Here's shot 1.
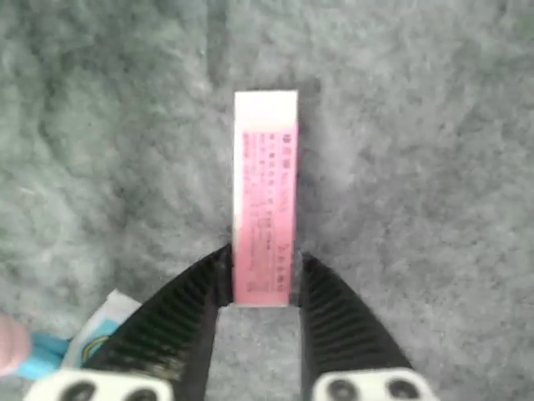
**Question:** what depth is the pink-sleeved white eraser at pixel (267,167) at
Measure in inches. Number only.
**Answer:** 4.2

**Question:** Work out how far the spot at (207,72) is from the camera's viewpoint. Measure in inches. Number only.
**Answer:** 4.1

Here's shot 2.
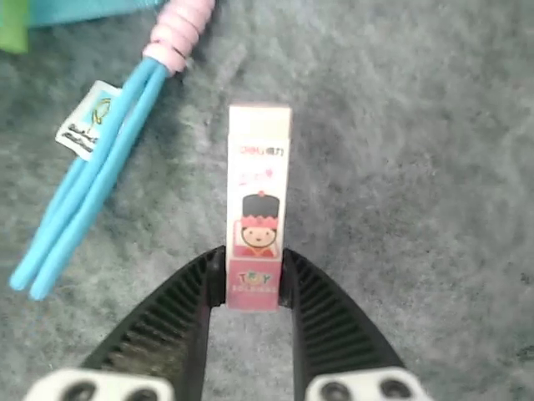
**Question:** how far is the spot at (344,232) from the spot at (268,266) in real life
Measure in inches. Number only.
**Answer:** 1.8

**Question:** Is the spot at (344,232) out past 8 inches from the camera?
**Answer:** No.

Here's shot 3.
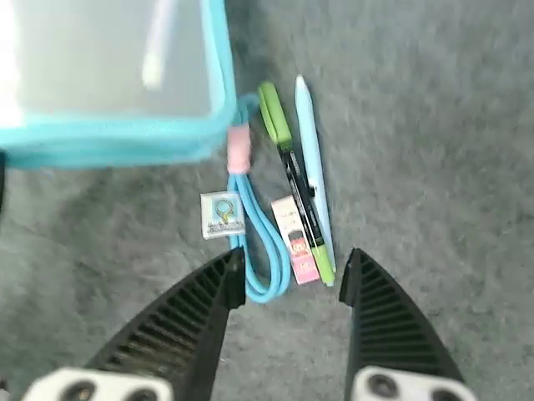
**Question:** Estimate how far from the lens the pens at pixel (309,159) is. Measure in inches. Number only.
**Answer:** 10.0

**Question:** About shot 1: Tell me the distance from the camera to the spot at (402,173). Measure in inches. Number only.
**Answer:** 4.4

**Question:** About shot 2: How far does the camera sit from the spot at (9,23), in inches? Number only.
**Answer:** 5.1

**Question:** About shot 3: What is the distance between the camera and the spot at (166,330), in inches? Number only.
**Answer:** 3.6

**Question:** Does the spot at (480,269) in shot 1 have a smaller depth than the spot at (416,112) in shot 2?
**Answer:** Yes.

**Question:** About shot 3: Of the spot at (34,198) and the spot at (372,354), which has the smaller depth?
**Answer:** spot at (372,354)

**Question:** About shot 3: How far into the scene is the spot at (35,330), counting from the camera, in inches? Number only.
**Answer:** 10.5

